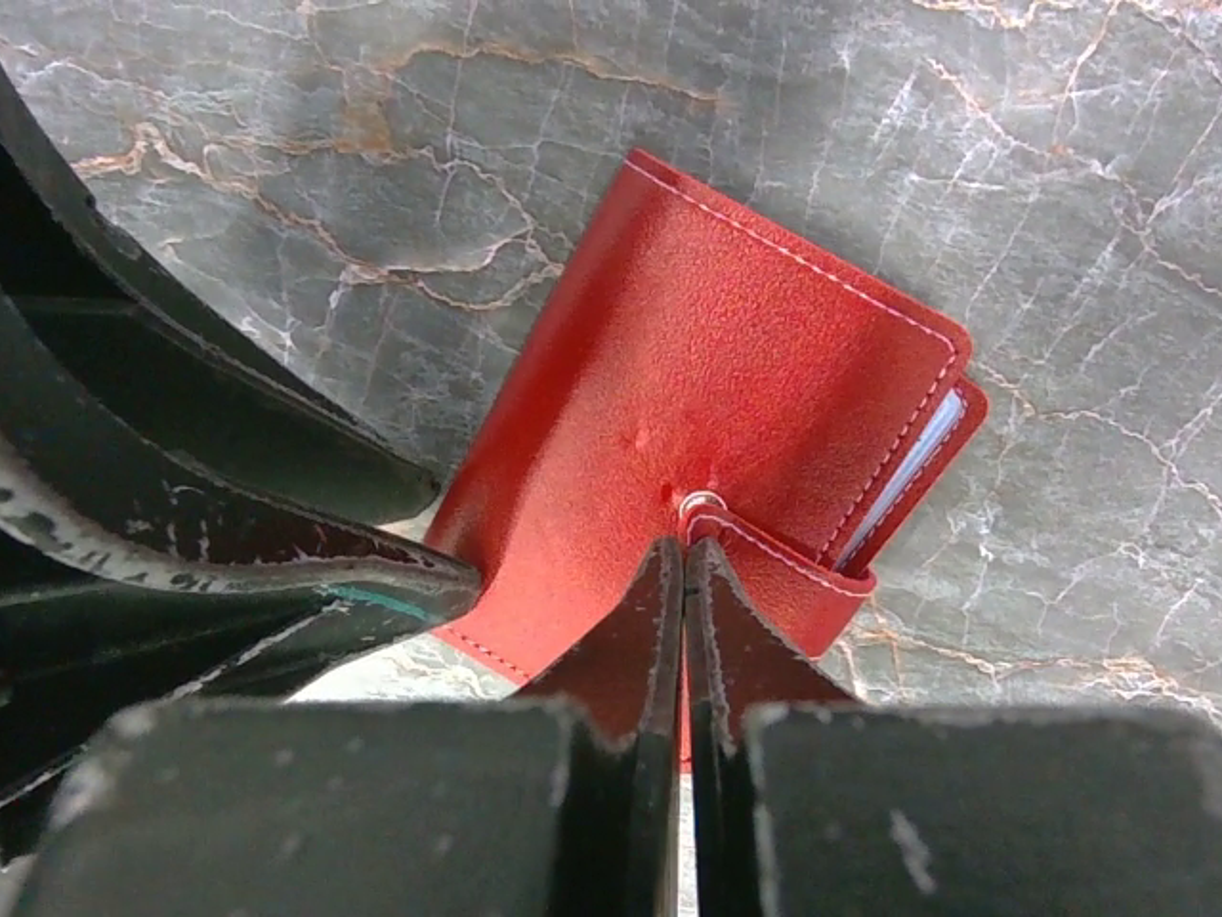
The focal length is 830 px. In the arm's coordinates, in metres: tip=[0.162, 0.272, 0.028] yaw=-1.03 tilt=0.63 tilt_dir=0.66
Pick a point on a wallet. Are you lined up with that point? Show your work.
Wallet: at (741, 405)
Going straight down, the gripper lands at: (698, 510)
Gap right in the image ≈ 0.010 m
Gap up in the image ≈ 0.024 m
Image right, in the arm's axes = (cos(yaw), sin(yaw)) = (cos(-1.03), sin(-1.03)) = (0.515, -0.857)
Image up, in the arm's axes = (-sin(yaw), cos(yaw)) = (0.857, 0.515)
Move = gap right × image right + gap up × image up = 0.010 × (0.515, -0.857) + 0.024 × (0.857, 0.515) = (0.026, 0.004) m
New position = tip + move = (0.162, 0.272) + (0.026, 0.004) = (0.188, 0.276) m
Distance to move = √(0.026² + 0.004²) = 0.026 m
Lined up (within 0.02 m)? 0.026 ≥ 0.02, so no
